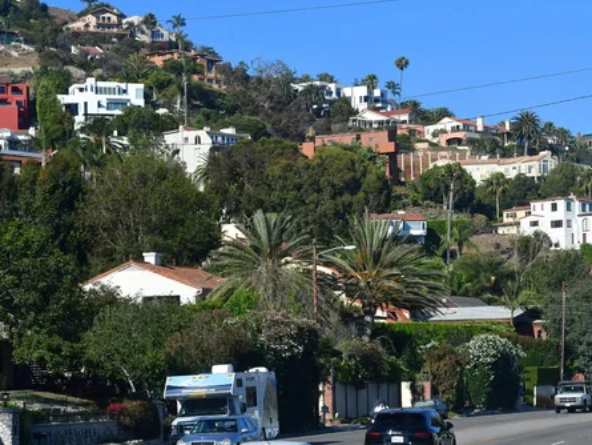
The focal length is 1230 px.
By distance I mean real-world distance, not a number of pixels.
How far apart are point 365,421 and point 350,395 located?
204cm

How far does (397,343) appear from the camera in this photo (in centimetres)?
7750

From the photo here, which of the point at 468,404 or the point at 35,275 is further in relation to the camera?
the point at 468,404

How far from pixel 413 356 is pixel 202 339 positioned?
29.1 m

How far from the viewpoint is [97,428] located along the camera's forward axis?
1663 inches

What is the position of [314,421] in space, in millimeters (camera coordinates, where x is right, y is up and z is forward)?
(840, -8967, 55425)

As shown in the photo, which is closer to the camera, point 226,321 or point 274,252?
point 226,321

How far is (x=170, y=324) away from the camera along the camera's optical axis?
52387 mm

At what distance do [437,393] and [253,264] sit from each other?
15981mm

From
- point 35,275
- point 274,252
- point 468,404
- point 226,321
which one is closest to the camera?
point 35,275

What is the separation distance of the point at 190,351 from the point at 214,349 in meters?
1.22

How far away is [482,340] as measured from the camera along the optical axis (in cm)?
7817

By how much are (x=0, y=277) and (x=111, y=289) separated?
1431 cm

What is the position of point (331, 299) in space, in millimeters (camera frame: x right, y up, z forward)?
(1976, -4211, 67758)

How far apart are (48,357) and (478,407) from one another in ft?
131

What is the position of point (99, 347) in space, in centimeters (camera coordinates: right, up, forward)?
(-765, -483, 4762)

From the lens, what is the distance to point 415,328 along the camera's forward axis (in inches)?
3089

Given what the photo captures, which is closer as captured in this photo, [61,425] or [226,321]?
[61,425]

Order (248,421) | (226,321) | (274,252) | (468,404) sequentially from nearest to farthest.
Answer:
(248,421) < (226,321) < (274,252) < (468,404)

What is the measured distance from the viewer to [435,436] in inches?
1182

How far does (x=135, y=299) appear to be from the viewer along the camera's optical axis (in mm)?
59815

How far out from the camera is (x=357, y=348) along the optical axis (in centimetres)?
6513

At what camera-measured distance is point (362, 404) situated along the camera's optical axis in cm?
6647
